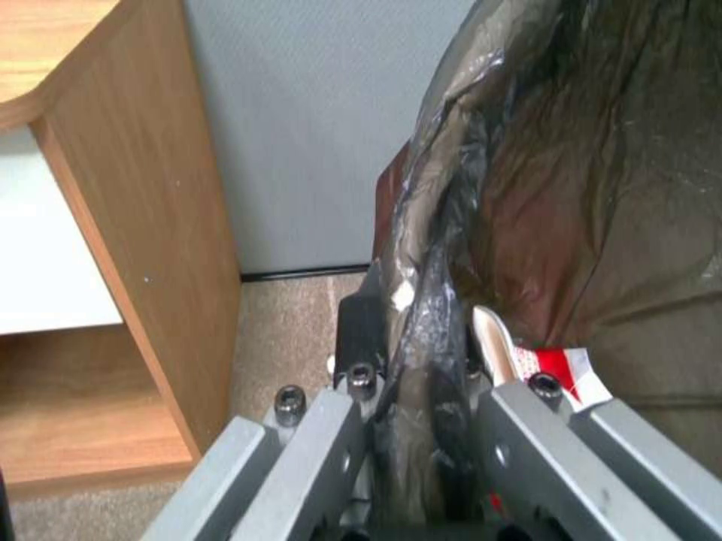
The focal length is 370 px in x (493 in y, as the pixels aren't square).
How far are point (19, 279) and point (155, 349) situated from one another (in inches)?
4.62

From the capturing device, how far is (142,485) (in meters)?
0.55

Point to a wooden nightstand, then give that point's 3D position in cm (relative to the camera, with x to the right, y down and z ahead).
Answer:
[144, 226], at (-21.7, -3.5, 36.5)

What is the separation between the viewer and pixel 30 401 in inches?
21.25

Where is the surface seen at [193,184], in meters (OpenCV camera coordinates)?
(-0.230, -0.091, 0.503)

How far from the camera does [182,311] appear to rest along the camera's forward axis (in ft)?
1.48

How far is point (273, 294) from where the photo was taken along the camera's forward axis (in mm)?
734

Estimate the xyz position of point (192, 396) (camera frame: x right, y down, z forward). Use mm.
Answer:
(-215, 119, 467)

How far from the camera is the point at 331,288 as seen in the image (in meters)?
0.74

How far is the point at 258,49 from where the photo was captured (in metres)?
0.50

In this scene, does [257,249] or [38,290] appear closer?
[38,290]

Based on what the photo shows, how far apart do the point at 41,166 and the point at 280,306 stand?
1.537 ft

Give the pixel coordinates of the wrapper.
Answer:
(561, 364)

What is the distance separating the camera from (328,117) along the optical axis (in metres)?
0.57

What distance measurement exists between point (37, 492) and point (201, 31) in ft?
1.75

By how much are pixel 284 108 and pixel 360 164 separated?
0.470 ft

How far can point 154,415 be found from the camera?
53.6 centimetres

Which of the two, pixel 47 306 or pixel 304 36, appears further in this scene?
pixel 304 36

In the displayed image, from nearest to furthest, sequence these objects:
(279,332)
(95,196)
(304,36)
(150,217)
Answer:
(95,196)
(150,217)
(304,36)
(279,332)
